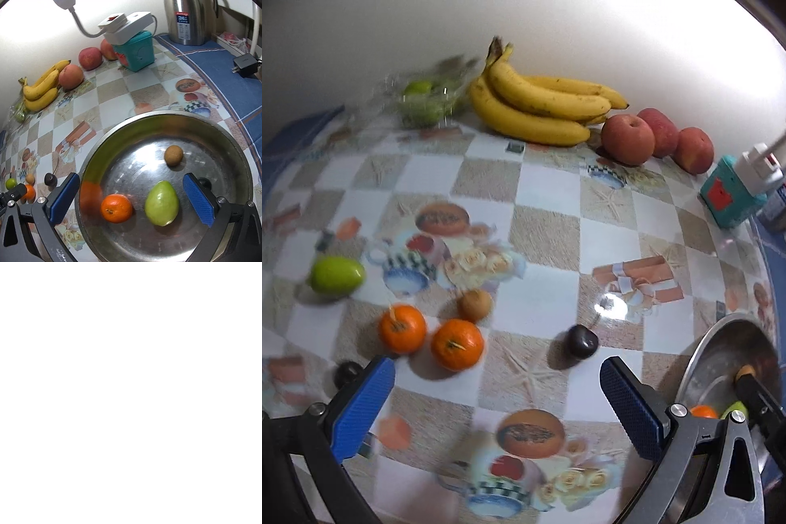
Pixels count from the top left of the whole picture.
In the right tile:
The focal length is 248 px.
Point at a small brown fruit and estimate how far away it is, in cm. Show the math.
Pixel: (475, 305)
Edge pixels: (457, 310), (493, 301)
Span in the image = sqrt((493 - 457)^2 + (310 - 301)^2) = 37 px
True span: about 2.7 cm
Distance = focal length * true span / span in the image = 248 * 2.7 / 37 = 18.1 cm
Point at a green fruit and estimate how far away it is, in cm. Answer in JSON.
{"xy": [336, 274], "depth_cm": 17.3}
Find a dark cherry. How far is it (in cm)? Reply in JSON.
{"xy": [582, 341], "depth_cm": 16.8}
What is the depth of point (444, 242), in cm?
21.9
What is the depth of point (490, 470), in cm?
14.7
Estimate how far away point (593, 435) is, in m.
0.16
